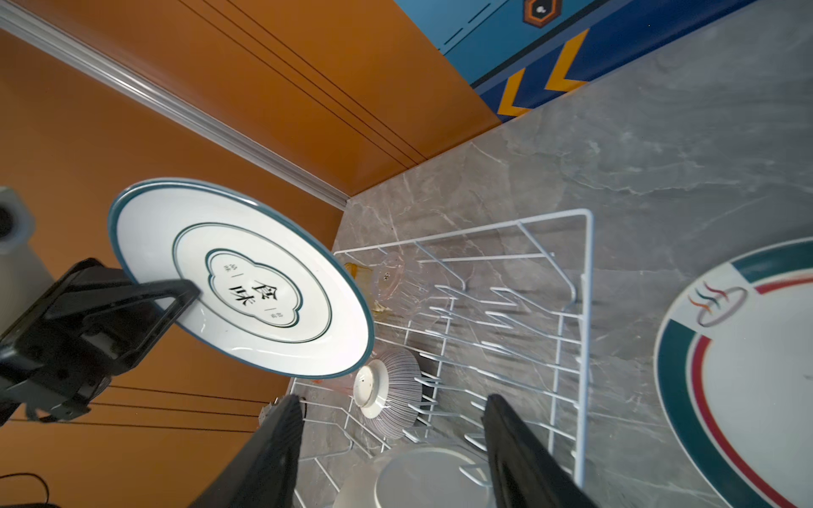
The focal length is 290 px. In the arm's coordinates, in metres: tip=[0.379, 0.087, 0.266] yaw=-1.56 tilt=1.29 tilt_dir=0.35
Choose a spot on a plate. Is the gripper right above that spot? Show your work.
Plate: at (280, 311)
Going straight down, the gripper lands at: (574, 438)
Gap right in the picture ≈ -0.120 m
Gap up in the picture ≈ 0.076 m
Picture right, in the arm's axes = (cos(yaw), sin(yaw)) = (cos(-1.56), sin(-1.56)) = (0.011, -1.000)
Picture up, in the arm's axes = (-sin(yaw), cos(yaw)) = (1.000, 0.011)
Move = gap right × picture right + gap up × picture up = -0.120 × (0.011, -1.000) + 0.076 × (1.000, 0.011) = (0.075, 0.121) m
New position = tip + move = (0.379, 0.087) + (0.075, 0.121) = (0.454, 0.208) m
Length of the move = √(0.075² + 0.121²) = 0.142 m
Lined up (within 0.02 m)? 0.142 ≥ 0.02, so no
